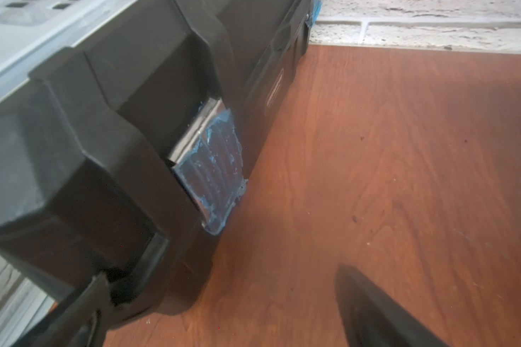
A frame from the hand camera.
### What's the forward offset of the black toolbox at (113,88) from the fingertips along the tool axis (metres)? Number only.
0.022

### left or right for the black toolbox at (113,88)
left

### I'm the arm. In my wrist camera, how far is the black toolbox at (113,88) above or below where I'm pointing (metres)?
up 0.065

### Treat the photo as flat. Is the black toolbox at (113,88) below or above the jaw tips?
above

